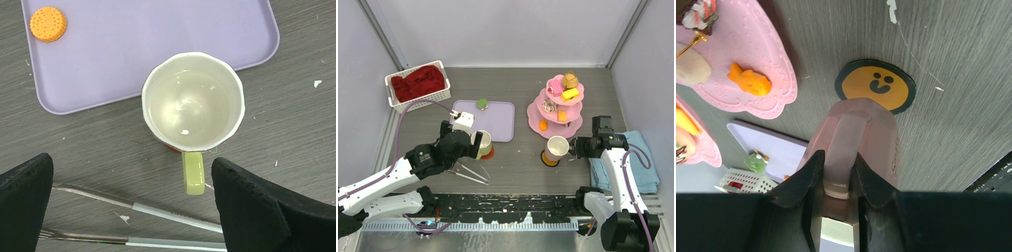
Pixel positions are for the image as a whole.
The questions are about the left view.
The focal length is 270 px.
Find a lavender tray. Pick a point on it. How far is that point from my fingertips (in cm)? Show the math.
Where the fingertips would meet: pixel (130, 162), depth ≈ 14.9 cm
Lavender tray: pixel (120, 41), depth ≈ 35.2 cm
Ahead = object depth - fingertip depth = 35.2 - 14.9 = 20.3 cm
Right of the fingertips ≈ -1.6 cm
Down from the fingertips ≈ -13.4 cm
Straight-line distance = √(ahead² + right² + down²) = √(20.3² + (-1.6)² + (-13.4)²) = 24.4 cm
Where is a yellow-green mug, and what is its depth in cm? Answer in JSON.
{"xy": [193, 100], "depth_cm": 31.7}
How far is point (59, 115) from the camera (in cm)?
35.4
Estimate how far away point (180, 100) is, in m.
0.321
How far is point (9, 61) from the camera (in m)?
0.373
